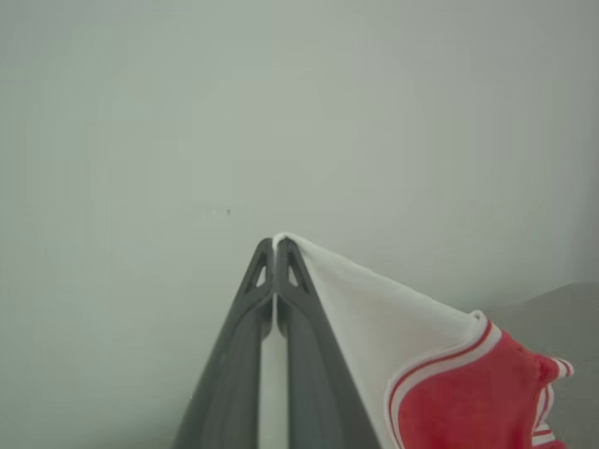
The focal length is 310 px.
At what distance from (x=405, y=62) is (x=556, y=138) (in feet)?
1.18

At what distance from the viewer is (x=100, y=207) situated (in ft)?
1.16

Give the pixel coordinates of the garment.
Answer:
(453, 386)

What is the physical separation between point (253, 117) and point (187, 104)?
0.08 metres

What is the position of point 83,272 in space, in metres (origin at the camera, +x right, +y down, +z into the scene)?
(-0.285, 0.065, 0.376)

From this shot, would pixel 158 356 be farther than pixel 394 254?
No

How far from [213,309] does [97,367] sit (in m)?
0.20

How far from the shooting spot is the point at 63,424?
45.0 cm

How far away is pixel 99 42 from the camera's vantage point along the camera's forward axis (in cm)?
29.2

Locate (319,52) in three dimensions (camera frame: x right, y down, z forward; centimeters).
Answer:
(2.4, -21.3, 37.3)

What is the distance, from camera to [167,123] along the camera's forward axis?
345 mm

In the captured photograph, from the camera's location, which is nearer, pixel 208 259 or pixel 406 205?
pixel 208 259

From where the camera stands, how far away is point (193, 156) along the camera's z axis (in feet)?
1.21

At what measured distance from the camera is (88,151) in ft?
1.07

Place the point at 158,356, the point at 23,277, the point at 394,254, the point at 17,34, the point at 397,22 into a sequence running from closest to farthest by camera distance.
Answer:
the point at 17,34
the point at 23,277
the point at 397,22
the point at 158,356
the point at 394,254

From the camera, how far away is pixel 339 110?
0.41 meters

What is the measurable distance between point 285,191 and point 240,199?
0.211 ft

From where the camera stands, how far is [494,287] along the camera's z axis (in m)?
0.67
